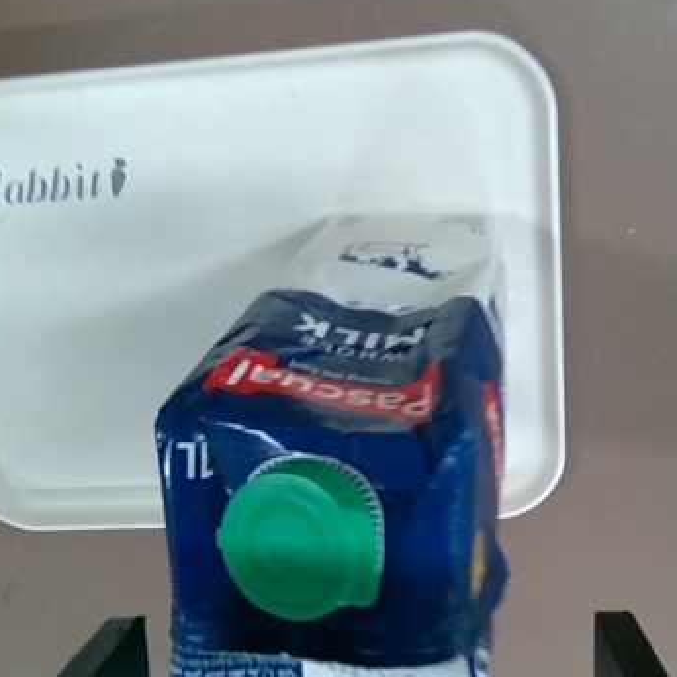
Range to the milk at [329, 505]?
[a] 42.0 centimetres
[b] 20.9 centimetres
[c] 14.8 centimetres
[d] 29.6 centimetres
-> [c]
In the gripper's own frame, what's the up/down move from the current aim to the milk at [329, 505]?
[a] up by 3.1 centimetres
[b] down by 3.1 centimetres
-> [a]
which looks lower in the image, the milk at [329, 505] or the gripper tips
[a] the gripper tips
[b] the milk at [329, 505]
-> [a]
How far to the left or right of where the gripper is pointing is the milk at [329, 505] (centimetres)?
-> left by 0.7 centimetres
